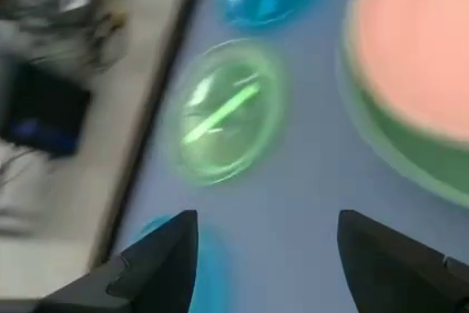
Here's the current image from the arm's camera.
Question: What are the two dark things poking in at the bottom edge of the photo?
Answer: gripper fingers

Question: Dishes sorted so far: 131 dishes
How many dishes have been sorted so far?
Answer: So far, 131 dishes have been sorted.

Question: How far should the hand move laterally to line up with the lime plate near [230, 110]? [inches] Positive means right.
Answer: -0.6

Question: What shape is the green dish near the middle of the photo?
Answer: round

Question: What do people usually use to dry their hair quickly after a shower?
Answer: a hair dryer

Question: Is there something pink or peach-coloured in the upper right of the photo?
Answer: yes, there is

